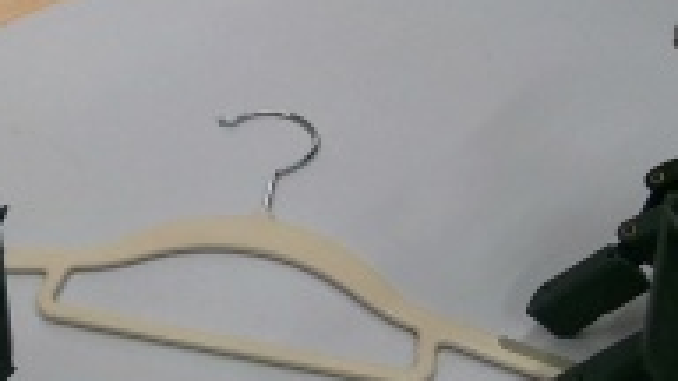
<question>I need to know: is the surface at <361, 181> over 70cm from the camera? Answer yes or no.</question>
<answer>no</answer>
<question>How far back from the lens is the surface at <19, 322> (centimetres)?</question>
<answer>28.5</answer>
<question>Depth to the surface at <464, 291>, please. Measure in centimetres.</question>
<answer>31.9</answer>
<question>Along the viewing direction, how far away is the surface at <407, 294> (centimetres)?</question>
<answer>31.4</answer>
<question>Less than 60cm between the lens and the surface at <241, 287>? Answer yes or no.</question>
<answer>yes</answer>
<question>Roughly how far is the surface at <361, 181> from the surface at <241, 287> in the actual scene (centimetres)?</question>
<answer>8.5</answer>
